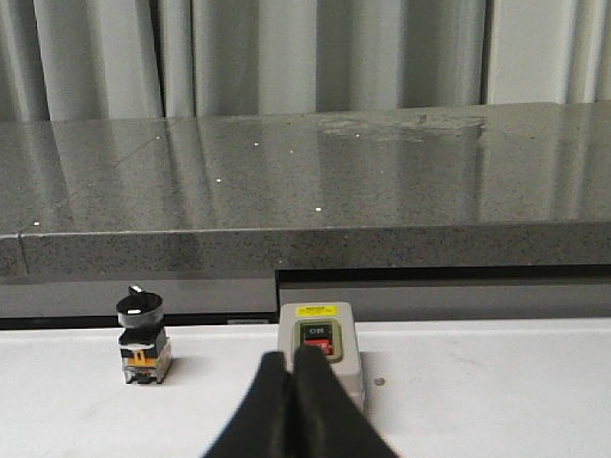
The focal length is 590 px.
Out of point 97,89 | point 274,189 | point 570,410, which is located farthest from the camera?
point 97,89

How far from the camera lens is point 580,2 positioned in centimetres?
101.4

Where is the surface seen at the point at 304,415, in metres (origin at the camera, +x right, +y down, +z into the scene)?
(0.000, 0.028, 0.087)

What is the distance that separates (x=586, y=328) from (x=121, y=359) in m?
0.405

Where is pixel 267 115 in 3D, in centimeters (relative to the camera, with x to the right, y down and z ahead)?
(-7.0, -20.8, 107.7)

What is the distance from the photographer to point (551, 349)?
495mm

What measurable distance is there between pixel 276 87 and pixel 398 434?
825 mm

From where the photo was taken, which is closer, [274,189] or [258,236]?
[258,236]

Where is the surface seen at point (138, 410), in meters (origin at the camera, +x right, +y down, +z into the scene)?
(-0.124, 0.135, 0.434)

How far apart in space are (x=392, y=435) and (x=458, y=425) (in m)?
0.047

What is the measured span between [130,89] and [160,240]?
646mm

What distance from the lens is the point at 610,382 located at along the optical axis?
0.453m

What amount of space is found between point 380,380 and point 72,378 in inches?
9.77

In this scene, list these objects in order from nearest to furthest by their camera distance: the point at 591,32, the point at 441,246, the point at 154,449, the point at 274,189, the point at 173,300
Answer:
the point at 154,449
the point at 441,246
the point at 173,300
the point at 274,189
the point at 591,32

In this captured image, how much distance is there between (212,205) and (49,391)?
8.85 inches

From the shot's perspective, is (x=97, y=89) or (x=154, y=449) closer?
(x=154, y=449)

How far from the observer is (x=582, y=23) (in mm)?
1028

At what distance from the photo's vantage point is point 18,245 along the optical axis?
1.694 feet

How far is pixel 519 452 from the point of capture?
38.5 centimetres

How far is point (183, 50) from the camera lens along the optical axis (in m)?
1.043

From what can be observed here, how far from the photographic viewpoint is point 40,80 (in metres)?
1.090

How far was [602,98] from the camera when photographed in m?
1.078
